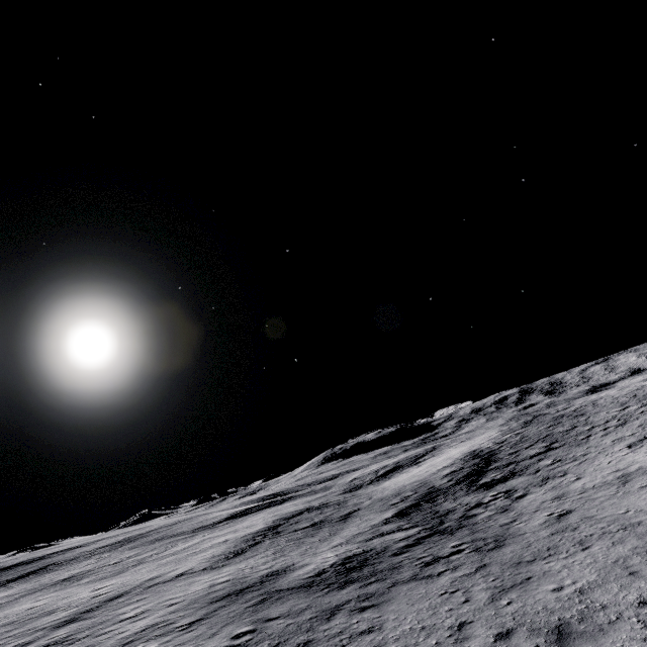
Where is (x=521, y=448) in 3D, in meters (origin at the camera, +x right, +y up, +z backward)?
(17.34, -10.96, -28.39)

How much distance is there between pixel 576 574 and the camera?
29.1 ft

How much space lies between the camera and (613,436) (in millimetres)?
23125

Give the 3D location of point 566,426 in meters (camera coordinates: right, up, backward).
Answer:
(23.06, -9.73, -30.69)

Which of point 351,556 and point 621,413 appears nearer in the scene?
point 351,556

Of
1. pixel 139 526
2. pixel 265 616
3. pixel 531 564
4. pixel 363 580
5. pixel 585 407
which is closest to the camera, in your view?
pixel 531 564

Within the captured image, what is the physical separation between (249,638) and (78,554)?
60.1 metres

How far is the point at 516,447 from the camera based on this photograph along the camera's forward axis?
2933 centimetres

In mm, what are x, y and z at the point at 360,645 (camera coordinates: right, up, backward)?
(925, -8071, -8109)

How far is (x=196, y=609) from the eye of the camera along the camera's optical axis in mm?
13633

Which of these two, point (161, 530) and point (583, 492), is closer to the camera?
point (583, 492)

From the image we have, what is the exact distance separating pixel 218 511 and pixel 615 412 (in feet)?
225

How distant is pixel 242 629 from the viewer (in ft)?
34.7

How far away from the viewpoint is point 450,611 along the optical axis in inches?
341

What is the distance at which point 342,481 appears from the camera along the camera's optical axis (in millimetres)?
51938

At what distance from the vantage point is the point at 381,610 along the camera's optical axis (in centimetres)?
963

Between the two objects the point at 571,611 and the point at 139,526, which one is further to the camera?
the point at 139,526

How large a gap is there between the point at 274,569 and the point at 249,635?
718 cm

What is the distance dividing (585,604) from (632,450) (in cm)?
1708

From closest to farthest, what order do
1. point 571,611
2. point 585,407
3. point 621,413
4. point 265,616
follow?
point 571,611 → point 265,616 → point 621,413 → point 585,407

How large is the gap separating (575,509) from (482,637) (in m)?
9.72

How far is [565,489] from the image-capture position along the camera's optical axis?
16688mm

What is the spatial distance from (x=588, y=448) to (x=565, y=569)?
57.3 feet
